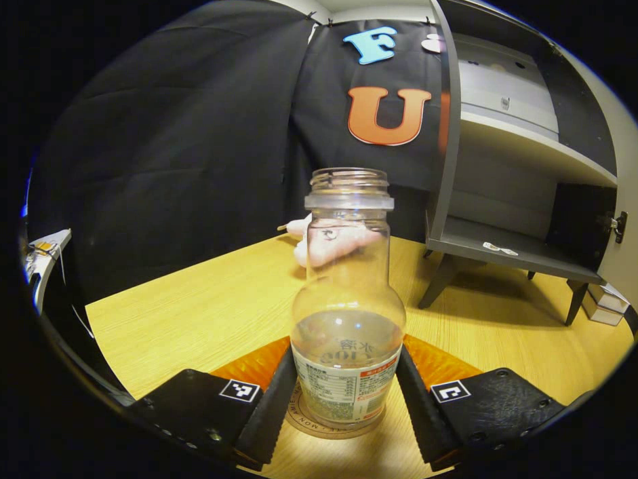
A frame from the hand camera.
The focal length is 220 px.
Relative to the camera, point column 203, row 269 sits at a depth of 31.7 cm.
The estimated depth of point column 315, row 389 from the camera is 9.1 cm.
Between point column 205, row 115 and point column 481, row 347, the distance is 92.1 cm.
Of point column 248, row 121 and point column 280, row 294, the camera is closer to point column 280, row 294.
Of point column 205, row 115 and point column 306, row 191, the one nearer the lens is point column 205, row 115.
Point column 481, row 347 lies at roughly 17.6 cm from the camera.
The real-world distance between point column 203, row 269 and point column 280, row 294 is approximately 14.3 cm.
